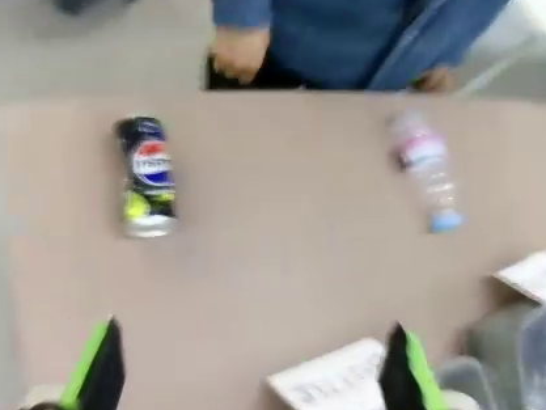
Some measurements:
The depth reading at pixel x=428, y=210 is 0.614 m.
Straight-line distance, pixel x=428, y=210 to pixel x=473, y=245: 0.092 m.
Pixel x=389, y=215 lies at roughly 0.590 m from the camera.
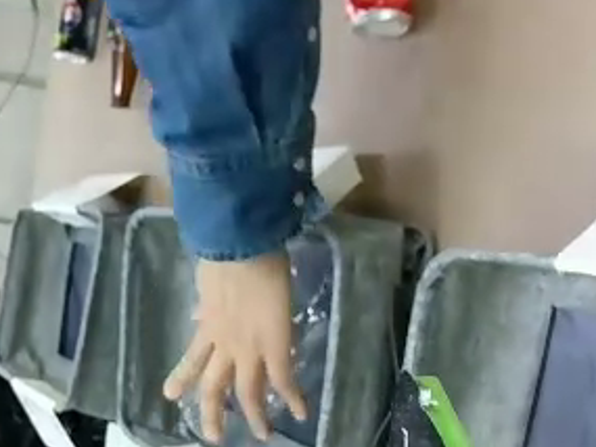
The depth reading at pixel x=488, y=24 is 0.541 m.
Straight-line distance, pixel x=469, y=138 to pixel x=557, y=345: 0.164 m.
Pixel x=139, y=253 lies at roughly 0.707 m from the camera.
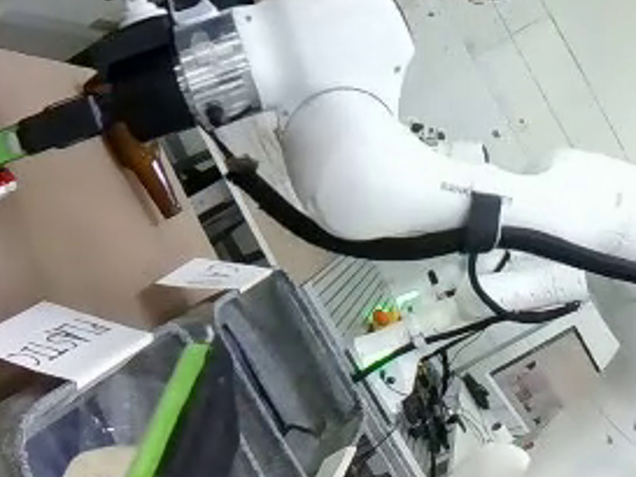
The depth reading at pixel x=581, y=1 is 3.317 m.
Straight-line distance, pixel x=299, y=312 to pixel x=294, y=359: 0.059 m.
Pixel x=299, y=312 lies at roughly 1.053 m from the camera.
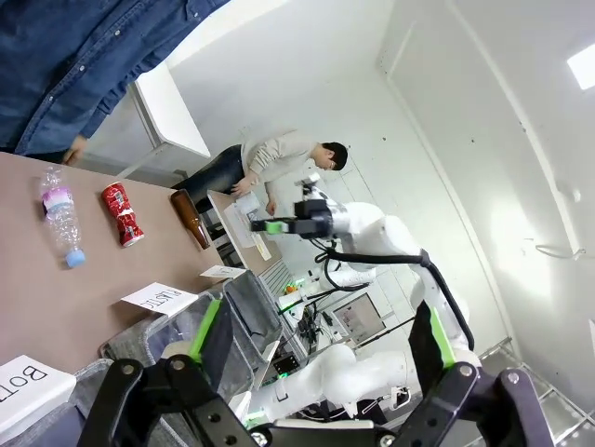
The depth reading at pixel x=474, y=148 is 2.494 m.
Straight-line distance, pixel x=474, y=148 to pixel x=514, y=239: 0.851 m.
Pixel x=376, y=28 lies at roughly 2.649 m from the camera.
